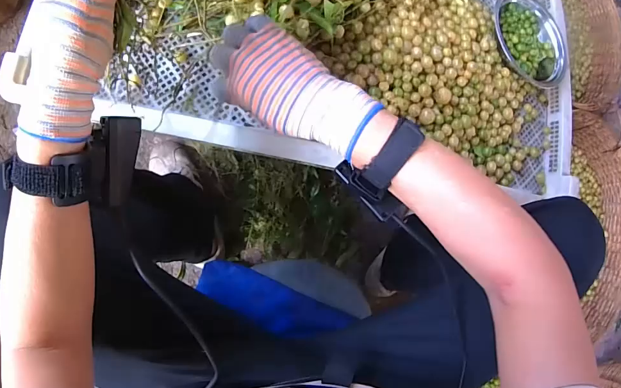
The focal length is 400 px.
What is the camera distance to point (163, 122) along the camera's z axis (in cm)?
40.4

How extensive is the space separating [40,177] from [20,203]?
3.1cm

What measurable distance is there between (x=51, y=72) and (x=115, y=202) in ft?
0.375

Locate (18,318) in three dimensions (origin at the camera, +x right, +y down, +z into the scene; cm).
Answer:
(-19.7, 9.4, 21.1)

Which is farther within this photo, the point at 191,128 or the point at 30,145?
the point at 191,128

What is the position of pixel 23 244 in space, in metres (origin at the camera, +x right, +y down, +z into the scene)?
(-0.187, 0.038, 0.210)

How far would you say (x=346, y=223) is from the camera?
0.776 meters

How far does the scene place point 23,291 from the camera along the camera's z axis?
211 mm

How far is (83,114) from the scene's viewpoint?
0.216 meters

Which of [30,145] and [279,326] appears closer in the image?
[30,145]

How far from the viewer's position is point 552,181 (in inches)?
22.22

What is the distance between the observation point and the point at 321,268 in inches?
23.35

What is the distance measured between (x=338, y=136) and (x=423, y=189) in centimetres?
8.8

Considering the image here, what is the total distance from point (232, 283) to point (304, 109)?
1.010 feet

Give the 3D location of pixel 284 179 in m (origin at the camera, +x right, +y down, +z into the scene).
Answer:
(-0.048, -0.027, 0.729)

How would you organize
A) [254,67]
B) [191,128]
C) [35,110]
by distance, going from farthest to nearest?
1. [191,128]
2. [254,67]
3. [35,110]

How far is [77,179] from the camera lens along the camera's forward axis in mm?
217

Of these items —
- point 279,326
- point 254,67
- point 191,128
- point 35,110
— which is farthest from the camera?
point 279,326

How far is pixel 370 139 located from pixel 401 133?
0.086ft

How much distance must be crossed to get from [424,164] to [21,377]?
344 millimetres

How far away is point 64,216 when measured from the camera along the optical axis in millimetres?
226

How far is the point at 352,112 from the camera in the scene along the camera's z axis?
1.101 feet
